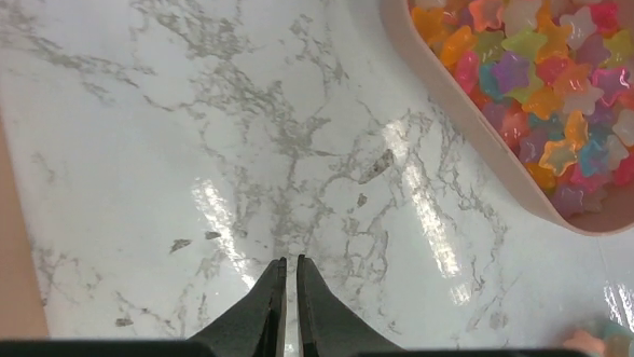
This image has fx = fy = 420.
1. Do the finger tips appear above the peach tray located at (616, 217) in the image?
no
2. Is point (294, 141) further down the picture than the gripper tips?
no
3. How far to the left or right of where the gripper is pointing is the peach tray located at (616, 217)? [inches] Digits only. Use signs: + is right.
+7.1
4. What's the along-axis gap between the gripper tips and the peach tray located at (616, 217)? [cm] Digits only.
6.7
